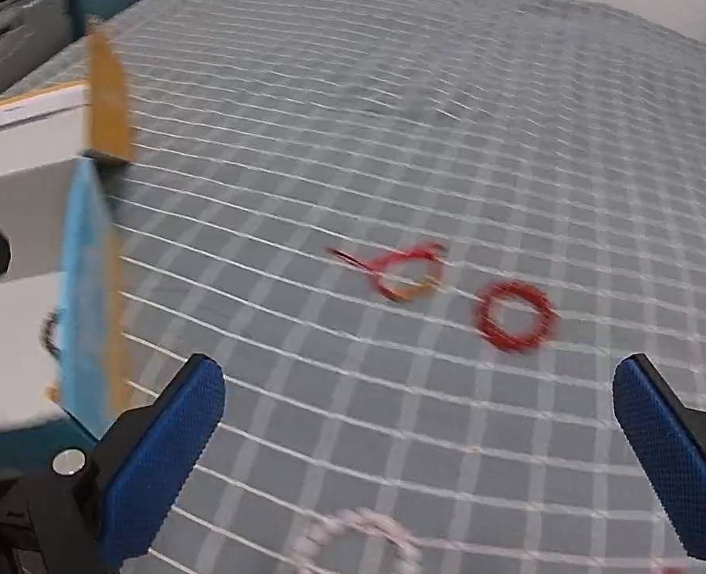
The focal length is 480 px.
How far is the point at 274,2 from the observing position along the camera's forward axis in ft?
3.005

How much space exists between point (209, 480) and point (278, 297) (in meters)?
0.167

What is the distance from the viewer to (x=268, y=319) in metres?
0.396

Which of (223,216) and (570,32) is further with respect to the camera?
(570,32)

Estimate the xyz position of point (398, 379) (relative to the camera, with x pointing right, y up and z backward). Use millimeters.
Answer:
(33, -70, -358)

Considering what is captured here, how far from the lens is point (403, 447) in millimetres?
323

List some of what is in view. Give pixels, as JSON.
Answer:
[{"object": "pink bracelet", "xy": [355, 568]}]

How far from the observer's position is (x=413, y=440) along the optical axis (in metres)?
0.326

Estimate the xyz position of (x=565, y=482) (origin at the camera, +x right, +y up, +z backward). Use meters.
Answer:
(0.143, -0.142, -0.298)

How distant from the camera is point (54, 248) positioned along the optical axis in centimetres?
39.5

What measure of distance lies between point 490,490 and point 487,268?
0.709 ft

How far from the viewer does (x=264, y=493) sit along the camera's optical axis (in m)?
0.301

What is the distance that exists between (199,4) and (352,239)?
0.824 m

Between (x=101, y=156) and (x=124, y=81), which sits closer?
(x=101, y=156)

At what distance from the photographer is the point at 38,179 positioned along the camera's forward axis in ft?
1.115

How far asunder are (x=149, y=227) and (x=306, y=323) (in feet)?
0.673

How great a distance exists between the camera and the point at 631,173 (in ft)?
1.880

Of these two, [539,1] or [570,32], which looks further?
[539,1]
